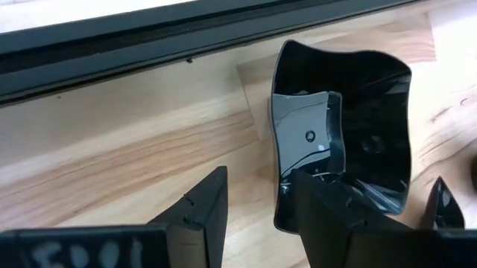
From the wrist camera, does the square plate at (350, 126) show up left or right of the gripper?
Right.

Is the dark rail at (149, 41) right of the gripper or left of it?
Left.

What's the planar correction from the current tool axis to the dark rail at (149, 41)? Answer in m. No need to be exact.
0.05 m to the left, then 0.06 m up.

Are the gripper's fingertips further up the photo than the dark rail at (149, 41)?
No.

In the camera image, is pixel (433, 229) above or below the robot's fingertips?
Below.

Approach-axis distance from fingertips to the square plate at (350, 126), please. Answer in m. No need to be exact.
0.04 m.

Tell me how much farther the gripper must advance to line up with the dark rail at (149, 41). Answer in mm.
14 mm.

